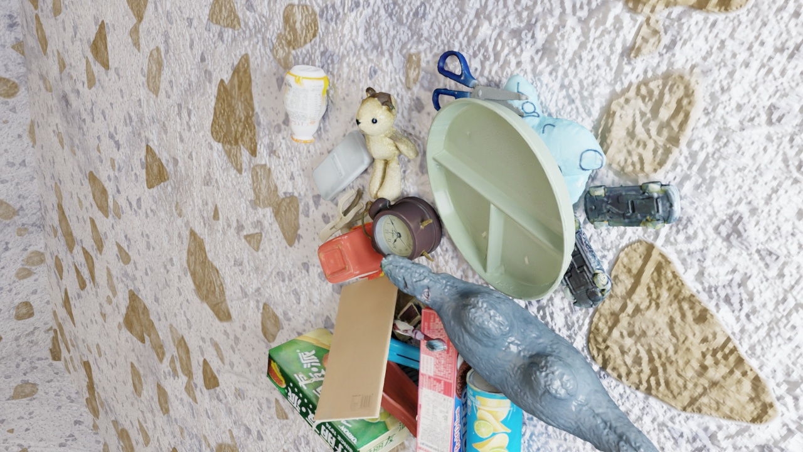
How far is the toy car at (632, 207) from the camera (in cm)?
54.0
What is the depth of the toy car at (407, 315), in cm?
80.8
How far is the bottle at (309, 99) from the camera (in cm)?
84.9
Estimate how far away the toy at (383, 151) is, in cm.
75.2
